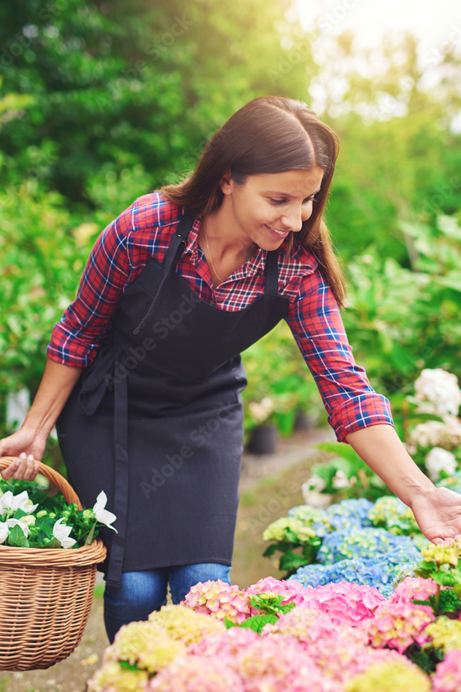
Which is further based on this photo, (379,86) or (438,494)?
(379,86)

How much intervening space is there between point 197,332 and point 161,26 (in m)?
8.00

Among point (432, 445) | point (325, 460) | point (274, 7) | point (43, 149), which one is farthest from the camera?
point (274, 7)

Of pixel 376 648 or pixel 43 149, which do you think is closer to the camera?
pixel 376 648

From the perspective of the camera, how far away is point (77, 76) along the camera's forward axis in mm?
6888

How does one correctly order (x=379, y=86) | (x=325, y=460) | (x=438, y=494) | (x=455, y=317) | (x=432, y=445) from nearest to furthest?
(x=438, y=494) → (x=432, y=445) → (x=455, y=317) → (x=325, y=460) → (x=379, y=86)

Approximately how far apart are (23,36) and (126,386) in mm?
5820

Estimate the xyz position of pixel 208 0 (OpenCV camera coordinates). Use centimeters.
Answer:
(-30, -473, 840)

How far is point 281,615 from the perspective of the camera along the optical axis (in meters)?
1.17

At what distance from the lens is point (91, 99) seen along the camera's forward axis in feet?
22.7

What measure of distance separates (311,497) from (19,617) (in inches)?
60.6

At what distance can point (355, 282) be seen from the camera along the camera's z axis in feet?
10.7

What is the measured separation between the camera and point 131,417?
1770 millimetres

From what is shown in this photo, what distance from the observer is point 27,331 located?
2800mm

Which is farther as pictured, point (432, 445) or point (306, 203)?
point (432, 445)

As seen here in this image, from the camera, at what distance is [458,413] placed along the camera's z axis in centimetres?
311

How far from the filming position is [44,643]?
138 cm

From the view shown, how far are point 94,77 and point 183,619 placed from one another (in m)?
7.12

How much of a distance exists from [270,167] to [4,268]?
1989 mm

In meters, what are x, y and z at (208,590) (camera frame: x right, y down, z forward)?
(-0.04, 0.47, 1.19)

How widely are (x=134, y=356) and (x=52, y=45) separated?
19.9ft

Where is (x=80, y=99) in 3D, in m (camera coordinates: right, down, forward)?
(-1.68, -2.77, 6.87)

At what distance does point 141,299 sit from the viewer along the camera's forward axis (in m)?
1.69
